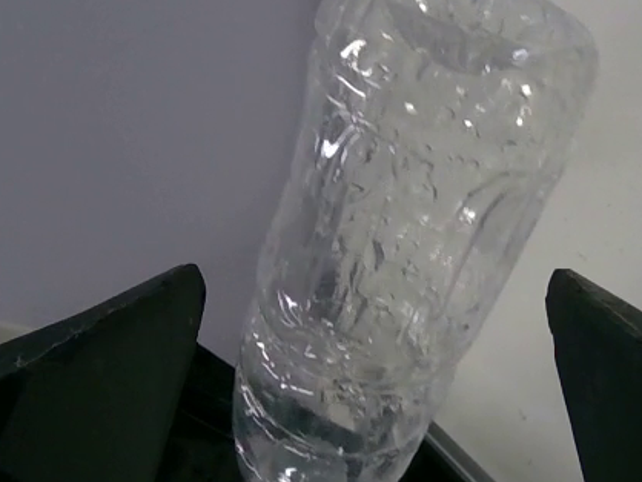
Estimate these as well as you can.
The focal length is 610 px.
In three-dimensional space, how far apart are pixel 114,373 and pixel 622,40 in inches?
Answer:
15.0
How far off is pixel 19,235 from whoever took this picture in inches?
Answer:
29.1
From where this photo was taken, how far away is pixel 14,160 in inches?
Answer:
28.1
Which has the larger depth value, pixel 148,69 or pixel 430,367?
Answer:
pixel 148,69
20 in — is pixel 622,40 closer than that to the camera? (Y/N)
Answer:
Y
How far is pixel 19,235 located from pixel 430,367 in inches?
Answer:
27.3
